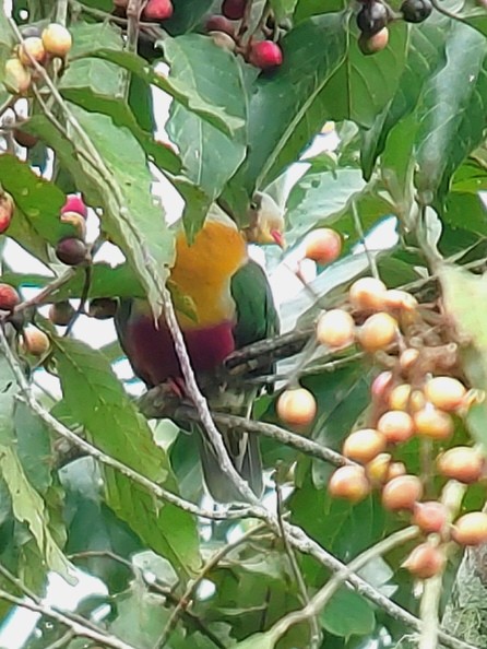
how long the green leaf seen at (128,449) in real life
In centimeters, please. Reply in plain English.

17 centimetres.

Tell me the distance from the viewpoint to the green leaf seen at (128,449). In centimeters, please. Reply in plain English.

Roughly 143 centimetres.

